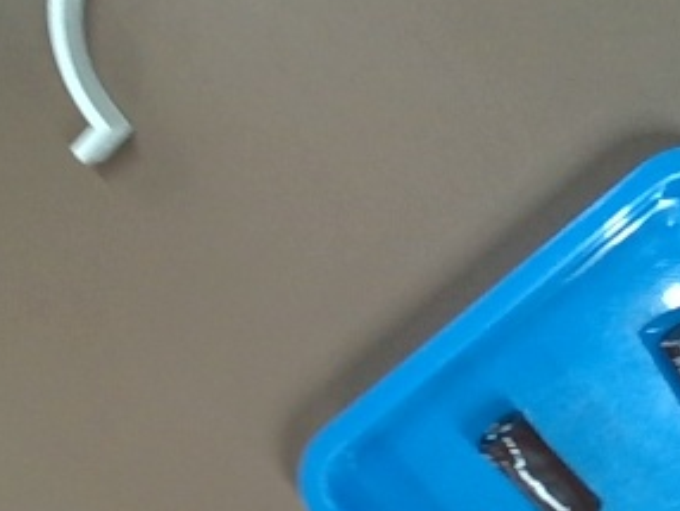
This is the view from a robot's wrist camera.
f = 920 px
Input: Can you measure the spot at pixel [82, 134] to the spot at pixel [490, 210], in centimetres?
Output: About 21.3 centimetres
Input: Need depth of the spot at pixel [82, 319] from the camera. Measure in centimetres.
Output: About 48.9 centimetres
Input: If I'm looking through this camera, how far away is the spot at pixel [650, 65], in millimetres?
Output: About 454 millimetres
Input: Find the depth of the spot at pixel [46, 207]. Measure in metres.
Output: About 0.484 metres
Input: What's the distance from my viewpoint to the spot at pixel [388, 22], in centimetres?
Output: About 46.0 centimetres
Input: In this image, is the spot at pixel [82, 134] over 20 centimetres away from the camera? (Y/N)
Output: Y
